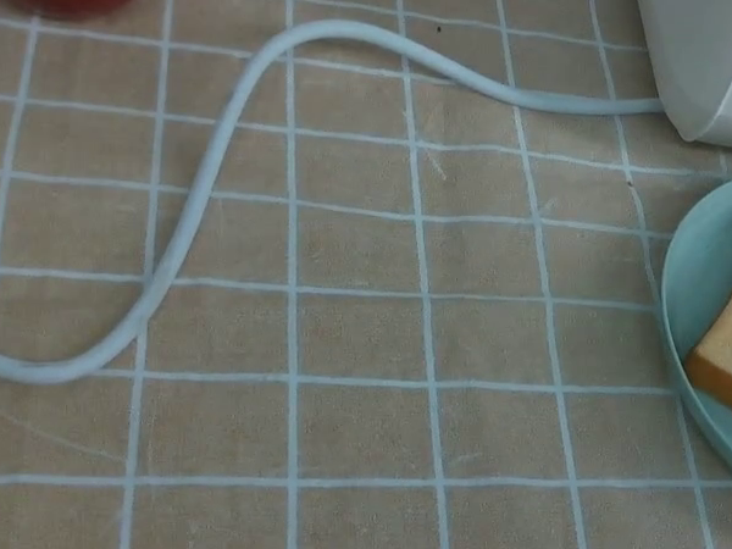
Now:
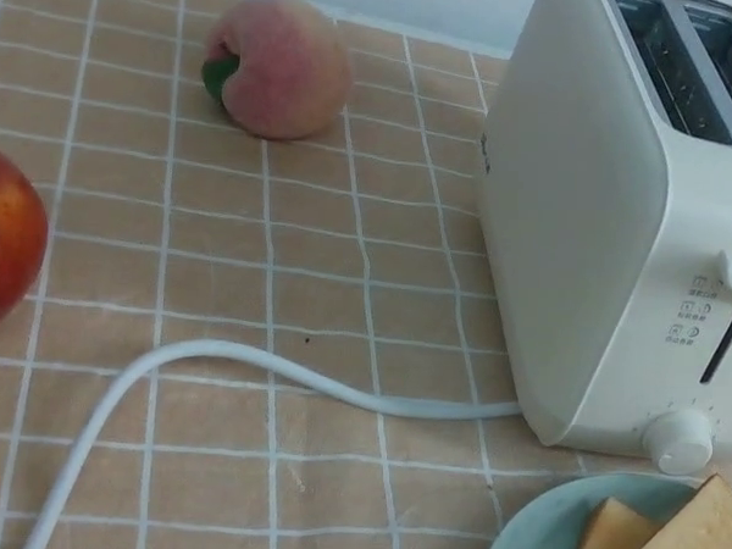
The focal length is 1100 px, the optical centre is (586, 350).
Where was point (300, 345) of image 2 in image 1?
[432, 34]
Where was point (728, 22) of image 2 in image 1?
out of view
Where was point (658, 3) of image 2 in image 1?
out of view
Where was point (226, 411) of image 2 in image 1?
[363, 98]
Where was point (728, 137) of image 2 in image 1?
out of view
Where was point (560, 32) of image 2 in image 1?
out of view
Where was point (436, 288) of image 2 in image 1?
out of view
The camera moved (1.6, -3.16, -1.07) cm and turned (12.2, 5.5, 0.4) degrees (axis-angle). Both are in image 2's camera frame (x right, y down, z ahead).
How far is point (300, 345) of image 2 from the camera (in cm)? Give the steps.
Same point in image 1: (432, 34)
Lens distortion: small
Corrected for the turn = (432, 34) rotated by (-12.2, -5.5, -0.4) degrees = (329, 275)
Shift in y = 275 - 345 = -70 px
Pixels from centre = 275 - 350 = -75 px
Depth = (focal length × move down - pixels from centre × move ahead) / shift = (1100 × (-3.16) - (-75) × (-1.07)) / (-70) = (-3476 - 80.25) / (-70) = -3556.25 / (-70) = 50.8 cm
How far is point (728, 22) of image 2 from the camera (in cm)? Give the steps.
Same point in image 1: out of view, so can't triangulate
Depth by eye ≈ 55.5 cm
